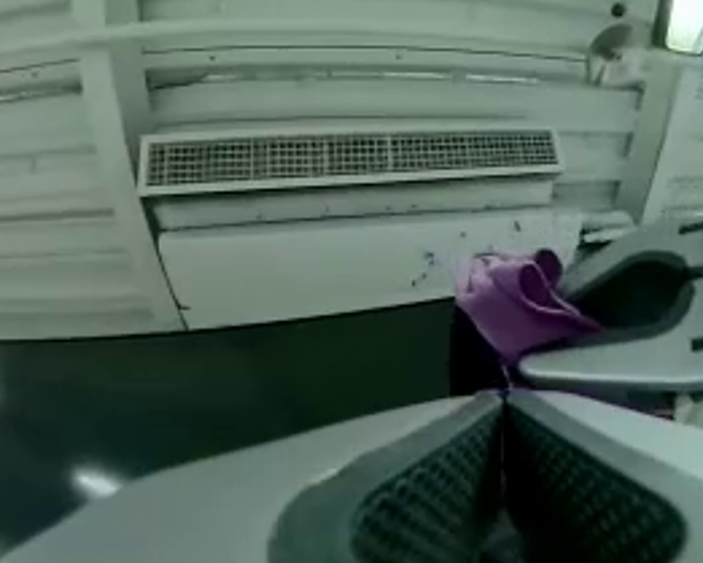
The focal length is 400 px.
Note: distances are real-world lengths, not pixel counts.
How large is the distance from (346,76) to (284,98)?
0.672 feet

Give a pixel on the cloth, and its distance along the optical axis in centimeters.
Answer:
(510,303), 18.1 centimeters

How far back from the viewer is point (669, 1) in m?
0.652

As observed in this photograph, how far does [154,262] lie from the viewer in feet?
4.394

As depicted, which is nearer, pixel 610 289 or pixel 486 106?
pixel 610 289

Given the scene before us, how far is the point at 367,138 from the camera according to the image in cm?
109.0

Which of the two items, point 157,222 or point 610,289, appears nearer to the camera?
point 610,289

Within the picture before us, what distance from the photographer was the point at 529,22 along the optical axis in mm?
1046

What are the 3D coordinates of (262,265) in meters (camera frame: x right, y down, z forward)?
(-0.253, -0.043, 1.220)

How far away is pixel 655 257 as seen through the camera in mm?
160

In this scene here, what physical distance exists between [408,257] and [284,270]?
36.1 centimetres

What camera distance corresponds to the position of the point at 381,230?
1161mm

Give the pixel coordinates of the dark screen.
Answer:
(114, 389)

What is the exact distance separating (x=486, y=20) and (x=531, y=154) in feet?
1.537

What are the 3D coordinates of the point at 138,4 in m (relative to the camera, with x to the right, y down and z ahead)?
(-0.681, -0.753, 1.041)

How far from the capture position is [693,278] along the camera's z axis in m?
0.141

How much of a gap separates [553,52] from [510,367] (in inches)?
53.19

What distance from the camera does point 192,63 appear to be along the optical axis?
45.34 inches

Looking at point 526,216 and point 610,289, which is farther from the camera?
point 526,216
